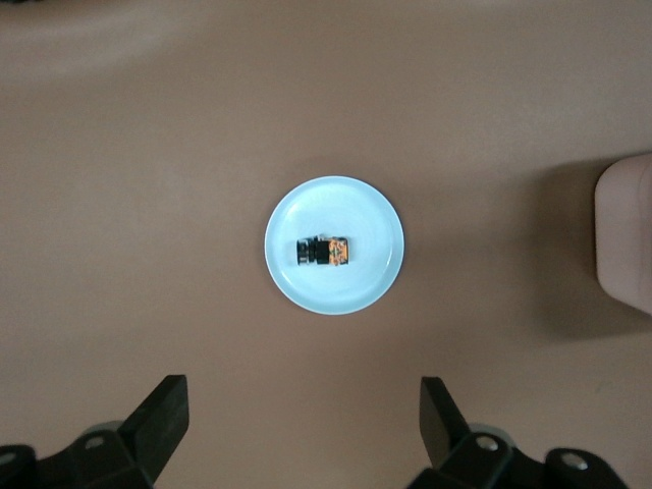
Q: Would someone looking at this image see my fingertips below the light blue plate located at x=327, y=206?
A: yes
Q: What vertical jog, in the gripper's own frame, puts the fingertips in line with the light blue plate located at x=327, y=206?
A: up 87mm
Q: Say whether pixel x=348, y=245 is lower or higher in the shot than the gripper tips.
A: higher
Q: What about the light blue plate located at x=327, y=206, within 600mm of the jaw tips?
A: yes
